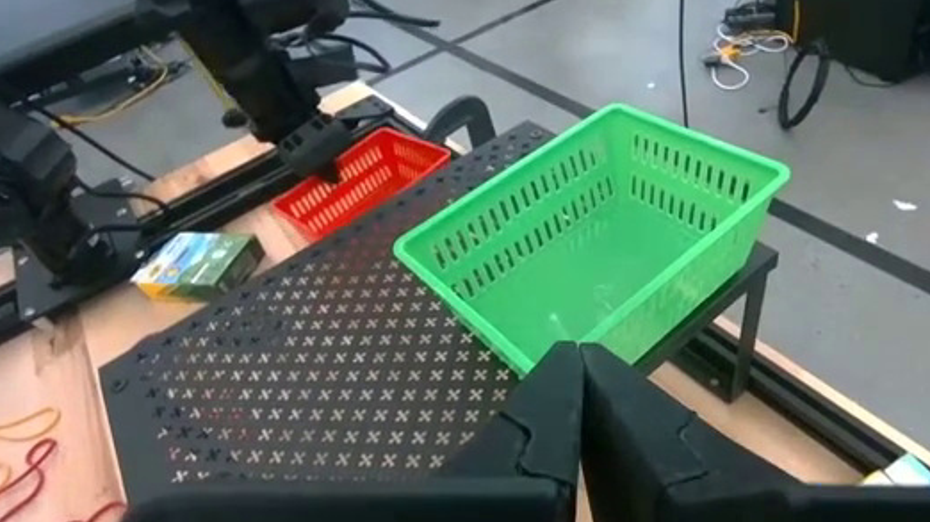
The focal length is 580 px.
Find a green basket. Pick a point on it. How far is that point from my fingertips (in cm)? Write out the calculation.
Where the fingertips would meet: pixel (587, 363), depth ≈ 10.9 cm
Green basket: pixel (594, 246), depth ≈ 32.4 cm
Ahead = object depth − fingertip depth = 32.4 − 10.9 = 21.5 cm
Right of the fingertips ≈ 2.5 cm
Down from the fingertips ≈ -2.9 cm
Distance = √(ahead² + right² + down²) = √(21.5² + 2.5² + (-2.9)²) = 21.8 cm
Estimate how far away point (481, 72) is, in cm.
271.5
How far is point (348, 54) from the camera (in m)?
0.54
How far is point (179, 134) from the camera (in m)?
2.72
